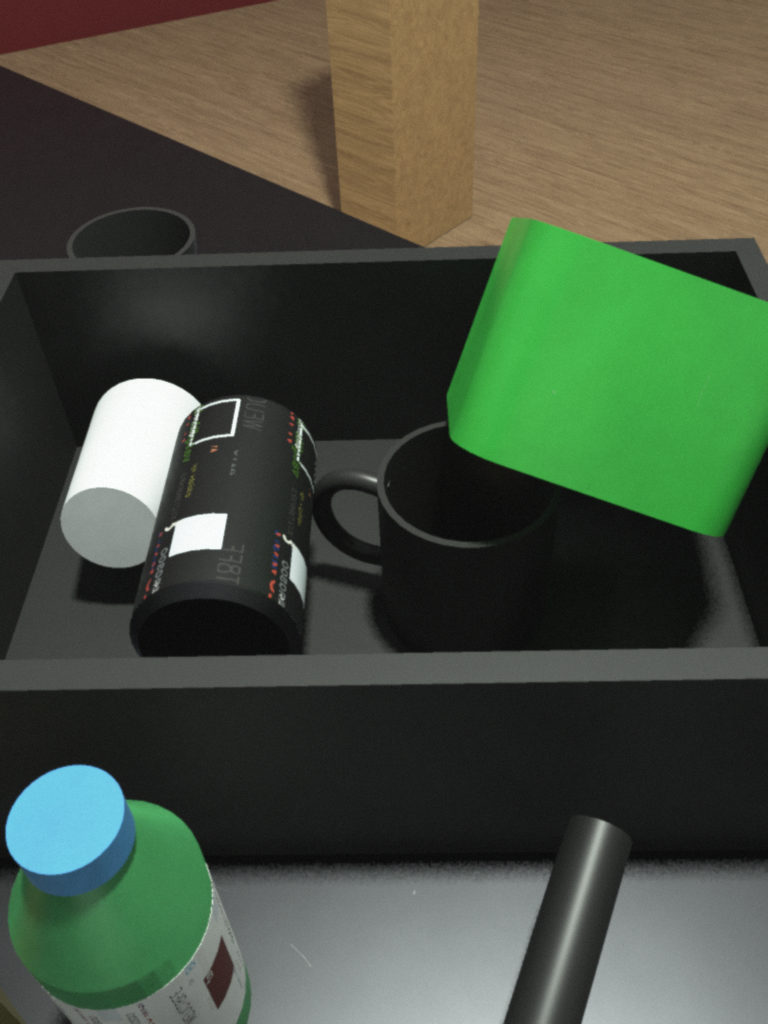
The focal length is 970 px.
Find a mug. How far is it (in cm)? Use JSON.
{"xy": [449, 574], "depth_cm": 40.2}
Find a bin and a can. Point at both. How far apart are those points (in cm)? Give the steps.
Bin: pixel (615, 378), depth ≈ 34.7 cm
Can: pixel (230, 536), depth ≈ 37.0 cm
Difference across the image ≈ 15.3 cm
Depth difference = 37.0 − 34.7 = 2.3 cm
Distance = √(difference across the image² + depth difference²) = √(15.3² + 2.3²) = 15.5 cm
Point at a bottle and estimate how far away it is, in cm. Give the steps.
Pixel: (119, 908)
Opposite edges: (11, 894), (217, 894)
Size in the image = 217 − 11 = 206 px
Real size ≈ 5.9 cm
Distance from the camera = focal length × real size ÷ size in the image = 970 × 5.9 ÷ 206 = 27.8 cm
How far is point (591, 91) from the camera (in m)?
2.697
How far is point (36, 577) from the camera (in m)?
0.497
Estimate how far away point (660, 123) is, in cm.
254.2
